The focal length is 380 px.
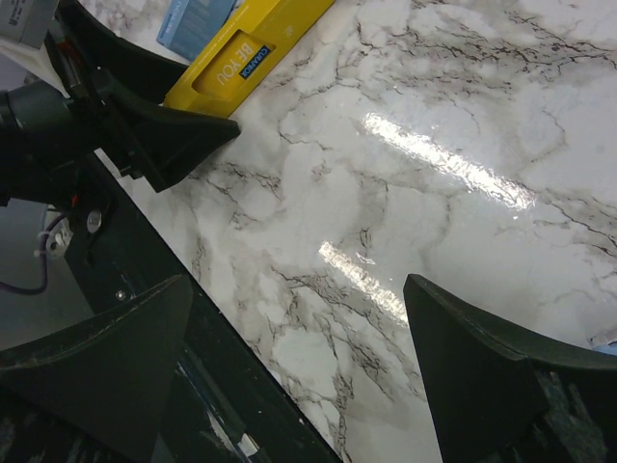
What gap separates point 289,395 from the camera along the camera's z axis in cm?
26.9

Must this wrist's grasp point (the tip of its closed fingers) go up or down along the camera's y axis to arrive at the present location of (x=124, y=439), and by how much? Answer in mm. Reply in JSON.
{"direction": "down", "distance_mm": 33}

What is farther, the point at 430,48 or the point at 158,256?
the point at 158,256

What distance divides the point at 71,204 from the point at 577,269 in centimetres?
50.9

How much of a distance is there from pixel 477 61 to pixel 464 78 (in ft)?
0.04

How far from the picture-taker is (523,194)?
0.20 meters

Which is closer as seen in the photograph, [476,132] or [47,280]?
[476,132]

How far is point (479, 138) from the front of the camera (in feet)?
0.72

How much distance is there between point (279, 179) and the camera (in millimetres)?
298

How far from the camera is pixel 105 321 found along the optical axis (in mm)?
96

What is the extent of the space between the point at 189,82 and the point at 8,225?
472 mm

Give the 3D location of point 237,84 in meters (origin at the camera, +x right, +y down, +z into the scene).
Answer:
(-0.062, -0.125, 0.317)

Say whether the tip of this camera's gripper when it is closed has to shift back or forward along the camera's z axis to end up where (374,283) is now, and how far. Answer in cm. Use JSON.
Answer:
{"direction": "forward", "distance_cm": 9.5}

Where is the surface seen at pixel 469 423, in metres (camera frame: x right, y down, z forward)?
(0.037, 0.045, 0.089)

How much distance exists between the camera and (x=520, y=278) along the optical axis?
0.653ft

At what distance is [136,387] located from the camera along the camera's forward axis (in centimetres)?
10.3

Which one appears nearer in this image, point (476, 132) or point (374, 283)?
point (476, 132)

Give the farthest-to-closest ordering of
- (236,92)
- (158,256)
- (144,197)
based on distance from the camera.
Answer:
(144,197), (158,256), (236,92)

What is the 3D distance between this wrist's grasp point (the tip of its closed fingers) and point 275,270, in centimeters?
14.2

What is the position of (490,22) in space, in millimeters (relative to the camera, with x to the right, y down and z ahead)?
(107, -126, 224)

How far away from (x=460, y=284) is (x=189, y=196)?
0.25 metres

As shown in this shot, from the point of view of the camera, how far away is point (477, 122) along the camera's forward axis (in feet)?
0.72

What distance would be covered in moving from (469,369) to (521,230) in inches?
5.54

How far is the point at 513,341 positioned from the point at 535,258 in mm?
140

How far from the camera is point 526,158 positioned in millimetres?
204

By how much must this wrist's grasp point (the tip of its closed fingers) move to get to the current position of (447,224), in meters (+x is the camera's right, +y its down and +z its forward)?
(0.087, -0.025, 0.074)

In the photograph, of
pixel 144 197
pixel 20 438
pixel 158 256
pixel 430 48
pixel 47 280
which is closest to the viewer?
pixel 20 438
